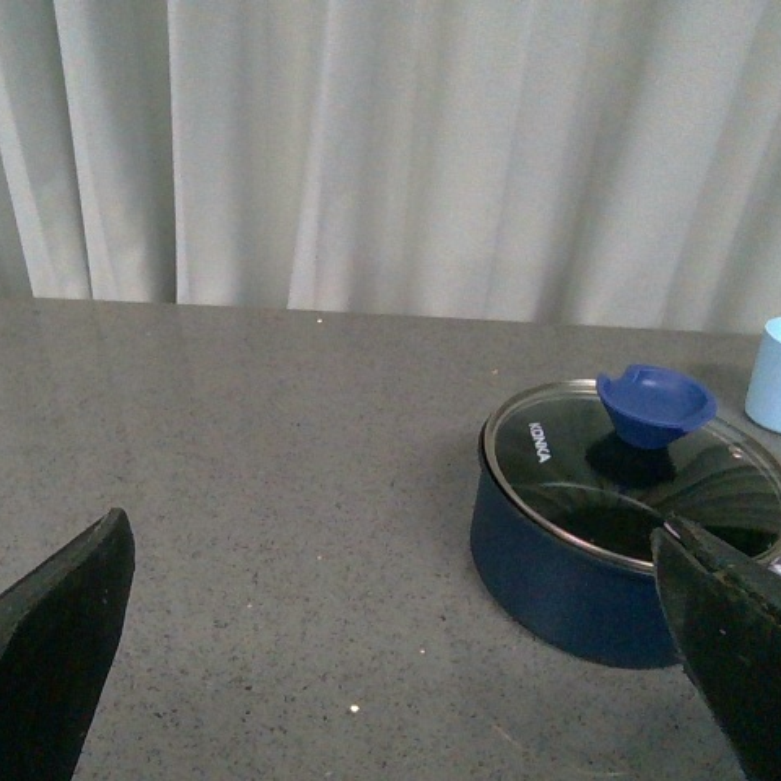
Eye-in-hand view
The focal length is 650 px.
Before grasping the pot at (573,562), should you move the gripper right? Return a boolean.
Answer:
True
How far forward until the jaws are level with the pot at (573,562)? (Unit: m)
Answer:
0.163 metres
